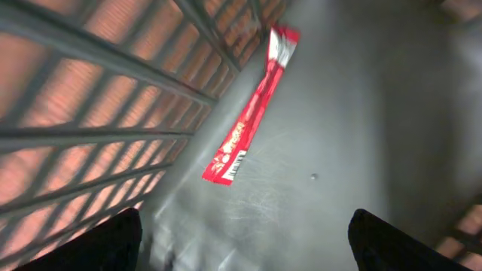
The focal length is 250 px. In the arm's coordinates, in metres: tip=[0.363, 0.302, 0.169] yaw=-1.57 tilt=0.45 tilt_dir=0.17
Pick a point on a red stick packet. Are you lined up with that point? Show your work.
Red stick packet: at (248, 114)
Going straight down, the gripper lands at: (254, 169)
Offset right in the image ≈ -0.005 m
Offset up in the image ≈ 0.052 m
Image right, in the arm's axes = (cos(yaw), sin(yaw)) = (cos(-1.57), sin(-1.57)) = (0.001, -1.000)
Image up, in the arm's axes = (-sin(yaw), cos(yaw)) = (1.000, 0.001)
Move = offset right · image right + offset up · image up = -0.005 · (0.001, -1.000) + 0.052 · (1.000, 0.001) = (0.052, 0.005) m
New position = tip + move = (0.363, 0.302) + (0.052, 0.005) = (0.415, 0.307) m
Length of the move = √(0.052² + 0.005²) = 0.052 m
Lined up (within 0.02 m)? 0.052 ≥ 0.02, so no
